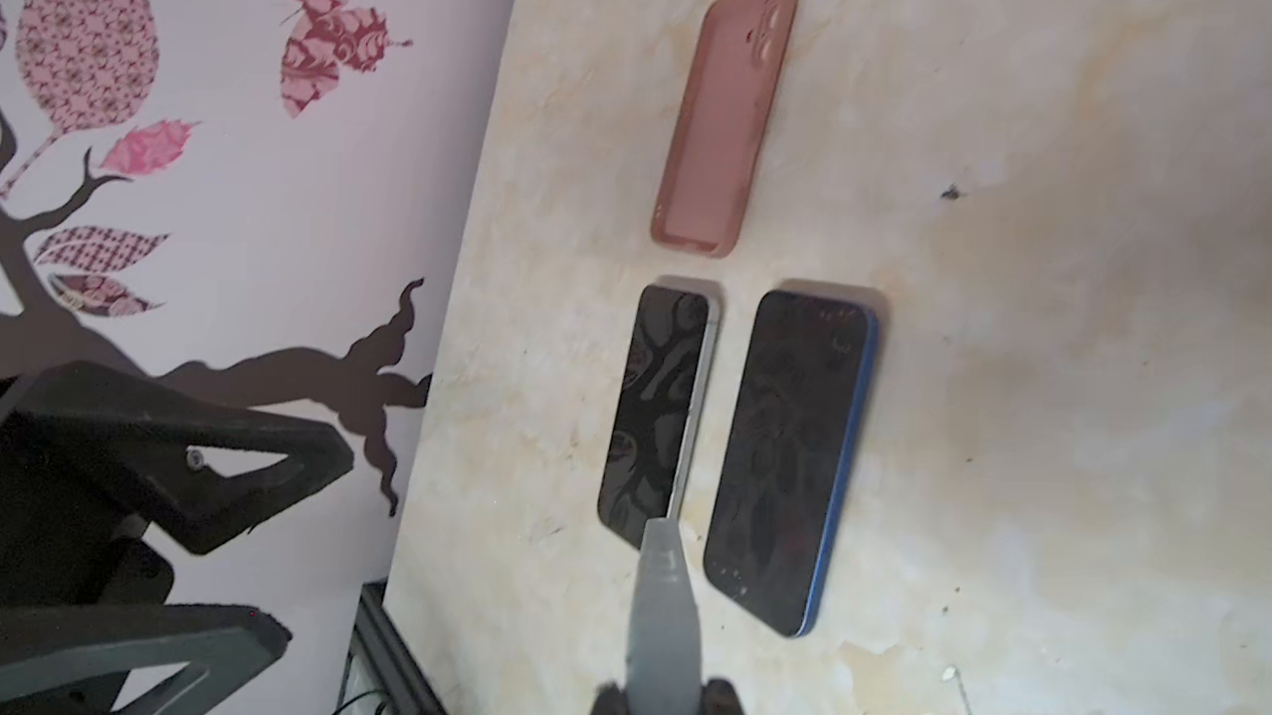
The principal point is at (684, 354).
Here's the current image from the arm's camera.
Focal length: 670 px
Query: Please provide the camera-relative position of the phone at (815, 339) as an (x, y, z) triple in millimetres, using the convention x right, y up, z forward.
Result: (71, -1, 317)
